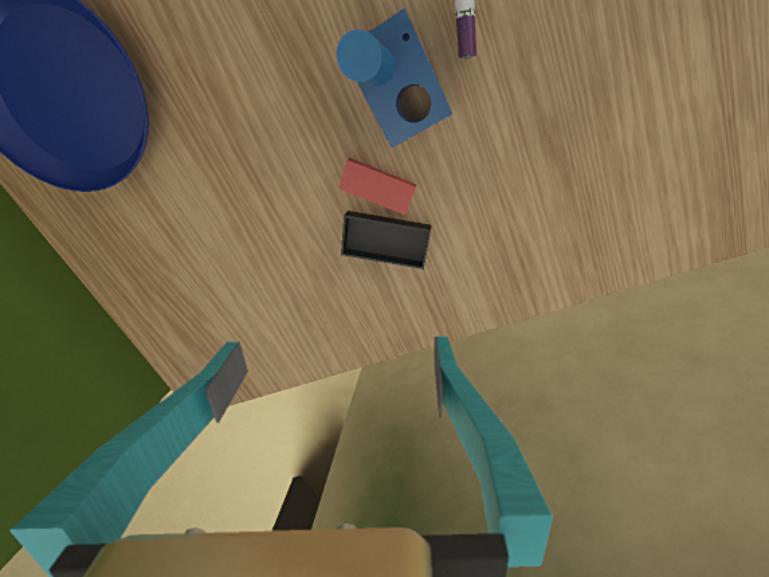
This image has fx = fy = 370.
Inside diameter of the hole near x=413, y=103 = 2.8 centimetres
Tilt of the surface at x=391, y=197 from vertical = 90°
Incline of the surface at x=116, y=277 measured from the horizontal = 0°
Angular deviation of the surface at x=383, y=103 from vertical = 90°
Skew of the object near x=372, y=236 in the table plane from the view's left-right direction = 7°
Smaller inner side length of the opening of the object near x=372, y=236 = 3.7 centimetres
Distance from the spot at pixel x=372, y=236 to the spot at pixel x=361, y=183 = 5.6 centimetres
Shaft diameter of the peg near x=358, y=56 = 2.8 centimetres
